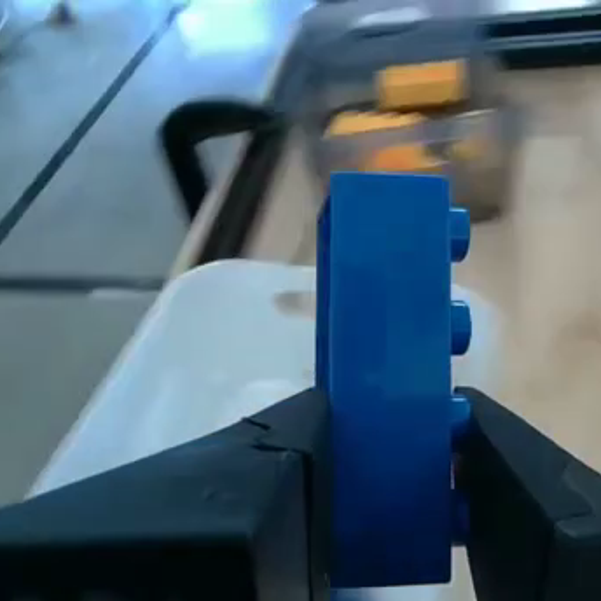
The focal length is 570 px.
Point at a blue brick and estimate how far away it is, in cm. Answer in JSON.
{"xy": [381, 385], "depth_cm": 9.1}
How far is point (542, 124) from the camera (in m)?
0.434
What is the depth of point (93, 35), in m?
3.107
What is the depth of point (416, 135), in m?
0.316
